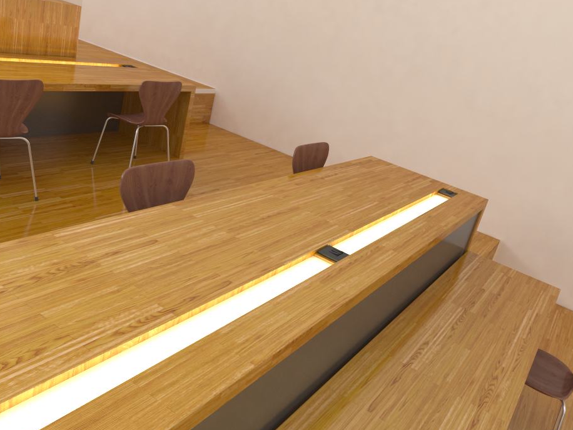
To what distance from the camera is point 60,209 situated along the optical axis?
3117 millimetres

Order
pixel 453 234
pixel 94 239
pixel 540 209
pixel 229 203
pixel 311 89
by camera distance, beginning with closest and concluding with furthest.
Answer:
pixel 94 239
pixel 229 203
pixel 453 234
pixel 540 209
pixel 311 89

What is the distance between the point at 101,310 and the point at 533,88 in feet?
12.9

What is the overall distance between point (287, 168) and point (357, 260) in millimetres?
3173

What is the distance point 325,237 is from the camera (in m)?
2.05

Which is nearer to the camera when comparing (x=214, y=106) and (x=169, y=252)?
(x=169, y=252)

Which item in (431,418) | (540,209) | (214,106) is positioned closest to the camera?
(431,418)

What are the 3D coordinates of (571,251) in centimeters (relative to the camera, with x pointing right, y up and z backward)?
(220, -28, -431)

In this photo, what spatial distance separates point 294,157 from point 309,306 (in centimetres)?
142

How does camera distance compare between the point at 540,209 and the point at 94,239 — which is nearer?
the point at 94,239

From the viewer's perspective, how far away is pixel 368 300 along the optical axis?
1.86 m

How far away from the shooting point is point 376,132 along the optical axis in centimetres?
496

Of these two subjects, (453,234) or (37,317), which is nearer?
(37,317)

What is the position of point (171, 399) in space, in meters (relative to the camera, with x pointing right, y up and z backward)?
(-0.22, -0.36, -1.08)

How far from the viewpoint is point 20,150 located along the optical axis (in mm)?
3829

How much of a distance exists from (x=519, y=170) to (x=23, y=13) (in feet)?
12.6

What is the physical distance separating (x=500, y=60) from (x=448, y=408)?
3317mm

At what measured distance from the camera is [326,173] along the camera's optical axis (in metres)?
2.87

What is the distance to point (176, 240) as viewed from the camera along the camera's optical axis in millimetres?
1724

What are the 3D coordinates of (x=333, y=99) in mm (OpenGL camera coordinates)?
(437, 1065, -5122)

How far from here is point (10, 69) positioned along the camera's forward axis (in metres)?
3.35

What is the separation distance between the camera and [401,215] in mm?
2595

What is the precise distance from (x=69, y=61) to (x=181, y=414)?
363 centimetres
